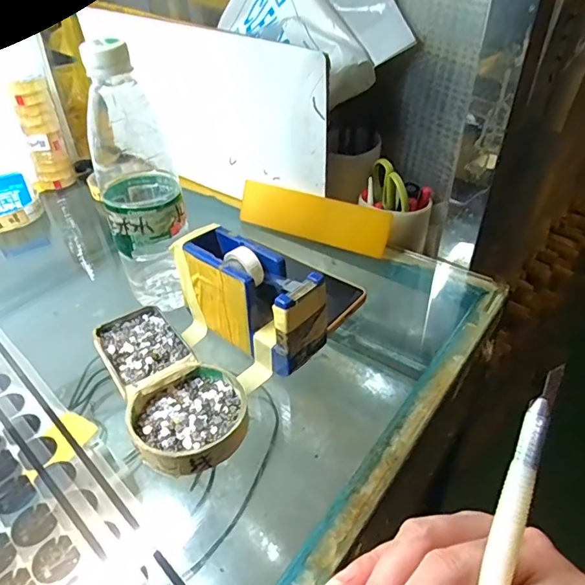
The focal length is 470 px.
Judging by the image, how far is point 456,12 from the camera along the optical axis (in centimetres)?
46.0

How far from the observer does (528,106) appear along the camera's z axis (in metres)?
0.439

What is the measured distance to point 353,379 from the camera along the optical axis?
59.6cm

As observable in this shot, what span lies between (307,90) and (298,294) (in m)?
0.246

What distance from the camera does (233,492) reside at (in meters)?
0.483

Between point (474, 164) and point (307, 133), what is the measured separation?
177mm

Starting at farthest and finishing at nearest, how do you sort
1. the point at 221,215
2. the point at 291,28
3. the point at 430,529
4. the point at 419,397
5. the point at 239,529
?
the point at 221,215 > the point at 291,28 > the point at 239,529 > the point at 419,397 > the point at 430,529

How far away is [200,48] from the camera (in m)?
0.543

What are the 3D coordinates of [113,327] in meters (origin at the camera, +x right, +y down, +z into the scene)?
(-0.160, 0.031, 0.420)

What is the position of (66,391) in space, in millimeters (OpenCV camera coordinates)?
(-284, 125, 589)

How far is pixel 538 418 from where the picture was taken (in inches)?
6.69

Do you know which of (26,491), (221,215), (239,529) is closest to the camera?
(26,491)

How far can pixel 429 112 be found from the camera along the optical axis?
20.65 inches

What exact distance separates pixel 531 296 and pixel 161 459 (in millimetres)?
796

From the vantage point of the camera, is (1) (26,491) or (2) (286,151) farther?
(2) (286,151)

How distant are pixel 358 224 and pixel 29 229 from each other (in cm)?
42.8

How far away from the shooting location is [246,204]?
573mm

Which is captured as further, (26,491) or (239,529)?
(239,529)

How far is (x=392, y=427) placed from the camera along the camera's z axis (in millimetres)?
344

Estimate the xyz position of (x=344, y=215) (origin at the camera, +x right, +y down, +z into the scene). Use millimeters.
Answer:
(58, -85, 518)

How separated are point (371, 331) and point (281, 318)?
34.8 centimetres

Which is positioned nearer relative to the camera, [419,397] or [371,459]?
[371,459]

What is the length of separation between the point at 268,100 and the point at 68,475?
0.410 m
